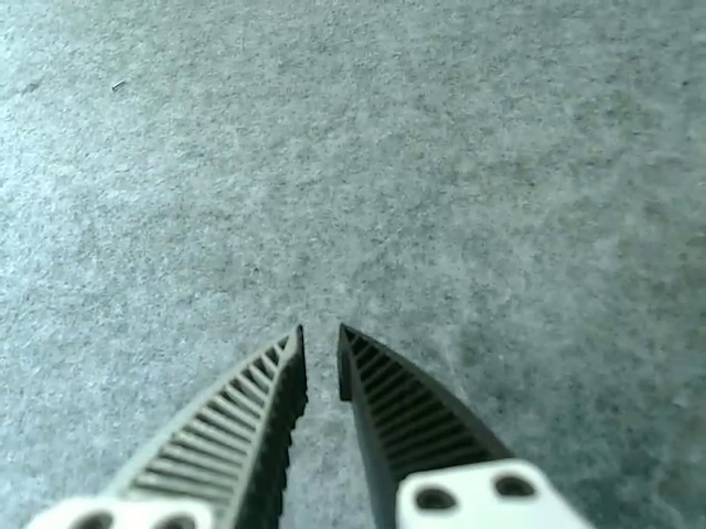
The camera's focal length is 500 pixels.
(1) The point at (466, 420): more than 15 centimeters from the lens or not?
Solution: no
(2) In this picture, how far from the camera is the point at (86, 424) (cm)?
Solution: In this image, the depth of the point at (86, 424) is roughly 18.3 centimeters.
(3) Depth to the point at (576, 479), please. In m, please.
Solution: From where the picture was taken, the point at (576, 479) is about 0.142 meters away.
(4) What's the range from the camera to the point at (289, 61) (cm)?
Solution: The z-distance from the camera to the point at (289, 61) is 24.5 centimeters.
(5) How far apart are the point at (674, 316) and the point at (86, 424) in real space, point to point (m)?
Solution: The estimated distance from the point at (86, 424) to the point at (674, 316) is 0.204 meters.
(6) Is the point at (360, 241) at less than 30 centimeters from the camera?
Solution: yes
